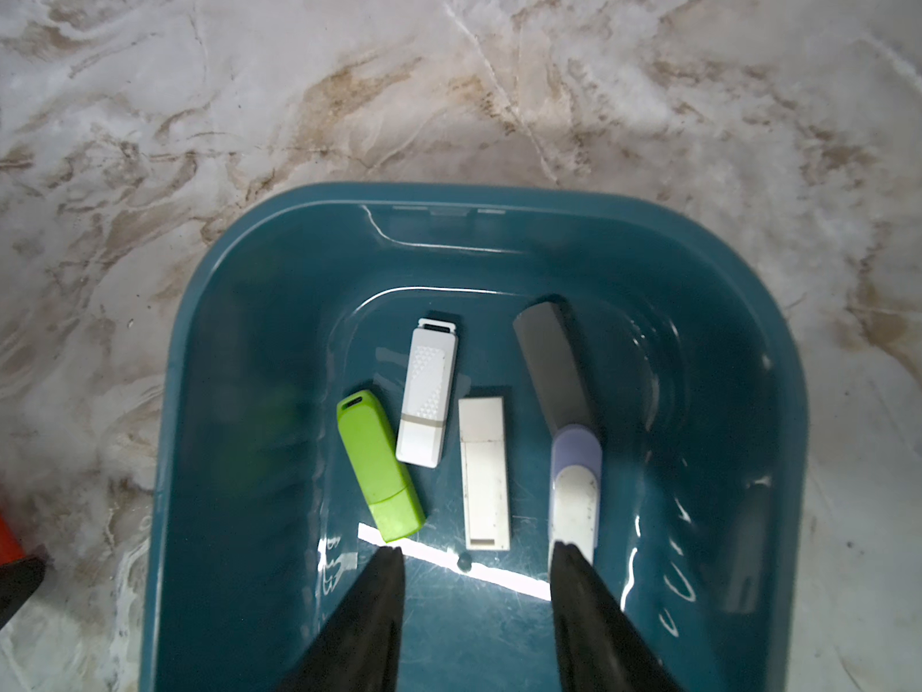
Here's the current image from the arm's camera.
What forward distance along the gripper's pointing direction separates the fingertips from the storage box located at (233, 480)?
3.5 centimetres
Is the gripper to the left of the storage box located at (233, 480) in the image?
nope
